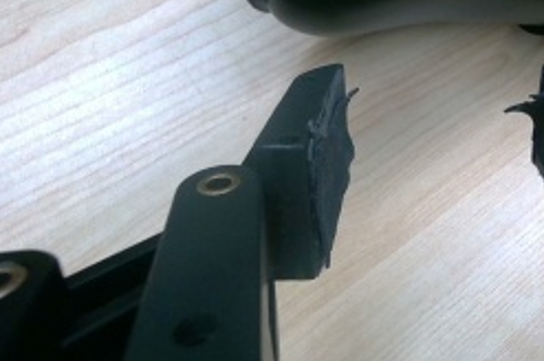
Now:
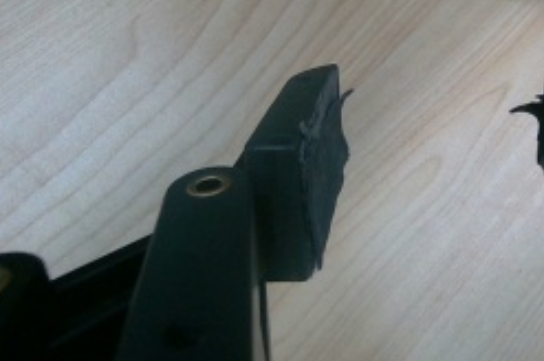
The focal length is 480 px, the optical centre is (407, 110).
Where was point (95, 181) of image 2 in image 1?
[238, 13]
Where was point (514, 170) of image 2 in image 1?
out of view
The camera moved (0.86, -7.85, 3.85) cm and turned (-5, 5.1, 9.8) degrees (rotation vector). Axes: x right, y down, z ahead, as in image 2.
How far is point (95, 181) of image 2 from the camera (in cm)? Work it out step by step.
Same point in image 1: (238, 13)
Lens distortion: small
Corrected for the turn = (238, 13) rotated by (5, -5.1, -9.8) degrees = (166, 0)
Shift in y = 0 − 181 = -181 px
Pixels from centre = 0 − 110 = -110 px
Depth = (focal length × move down − pixels from centre × move ahead) ÷ shift = (480 × (-7.85) − (-110) × 3.85) ÷ (-181) = (-3768 − (-423.5)) ÷ (-181) = -3344.5 ÷ (-181) = 18.5 cm
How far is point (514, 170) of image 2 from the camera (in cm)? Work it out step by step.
Same point in image 1: out of view, so can't triangulate
Estimated depth ≈ 21.9 cm
